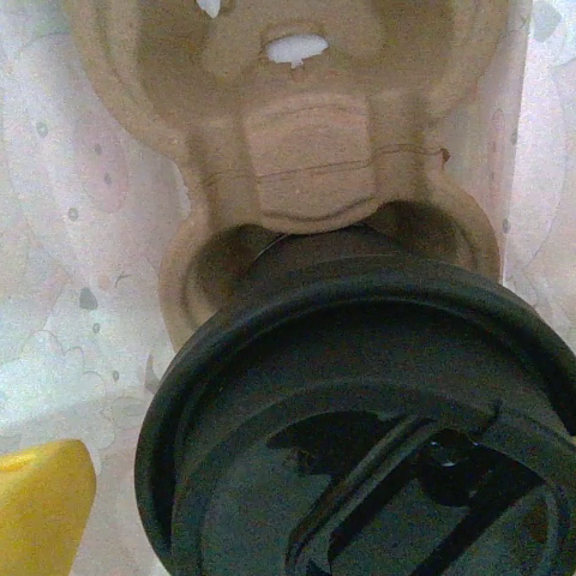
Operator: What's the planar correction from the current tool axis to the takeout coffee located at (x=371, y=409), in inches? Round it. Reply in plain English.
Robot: Correction is 0 inches to the right and 1 inch up.
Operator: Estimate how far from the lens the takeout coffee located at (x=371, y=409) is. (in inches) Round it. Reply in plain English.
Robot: Close to 3 inches.
